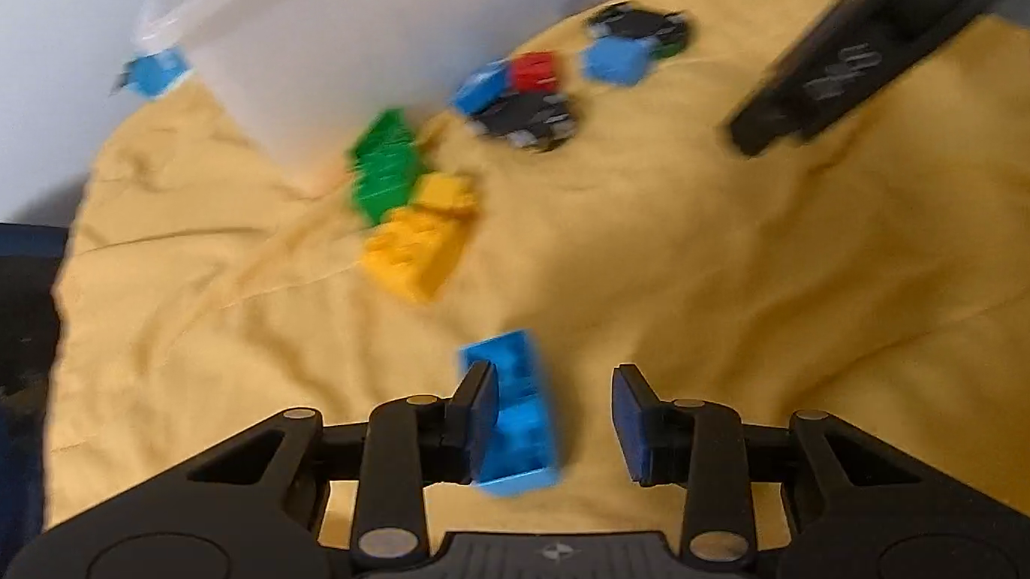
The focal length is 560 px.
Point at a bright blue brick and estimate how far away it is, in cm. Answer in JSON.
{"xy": [483, 88], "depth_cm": 26.9}
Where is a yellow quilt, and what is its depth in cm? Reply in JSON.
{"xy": [938, 275], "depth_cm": 15.9}
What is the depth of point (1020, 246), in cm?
15.2
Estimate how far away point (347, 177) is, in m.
0.291
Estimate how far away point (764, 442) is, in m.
0.090
